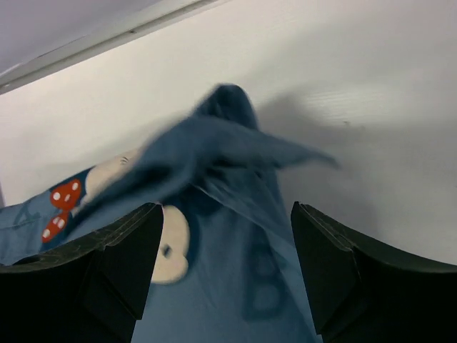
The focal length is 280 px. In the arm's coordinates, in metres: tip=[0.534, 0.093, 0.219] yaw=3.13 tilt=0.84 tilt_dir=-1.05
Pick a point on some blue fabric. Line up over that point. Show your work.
Blue fabric: pixel (230, 235)
Spot straight below the gripper: (309, 161)
Gap right in the picture ≈ -0.062 m
Gap up in the picture ≈ -0.076 m
Picture right, in the arm's axes = (cos(yaw), sin(yaw)) = (cos(3.13), sin(3.13)) = (-1.000, 0.012)
Picture up, in the arm's axes = (-sin(yaw), cos(yaw)) = (-0.012, -1.000)
Move = gap right × picture right + gap up × picture up = -0.062 × (-1.000, 0.012) + (-0.076) × (-0.012, -1.000) = (0.063, 0.075) m
New position = tip + move = (0.534, 0.093) + (0.063, 0.075) = (0.597, 0.168) m
Distance to move = √(0.063² + 0.075²) = 0.098 m
Lined up before moving (within 0.02 m)? 0.098 ≥ 0.02, so no
